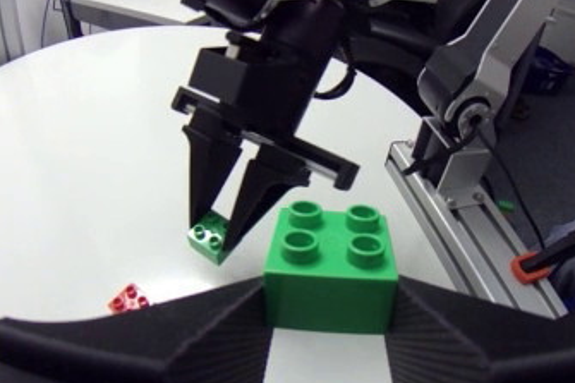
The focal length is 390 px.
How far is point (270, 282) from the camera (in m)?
0.095
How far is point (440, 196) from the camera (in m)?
0.403
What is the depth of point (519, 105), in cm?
217.8
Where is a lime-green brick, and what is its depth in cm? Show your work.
Position in the image: (330, 273)
Opposite edges: (267, 262), (397, 273)
Apparent size = √((397 − 267)² + (273 − 262)²) = 130 px
Real size ≈ 3.3 cm
Distance from the camera = focal length × real size ÷ apparent size = 390 × 3.3 ÷ 130 = 9.9 cm
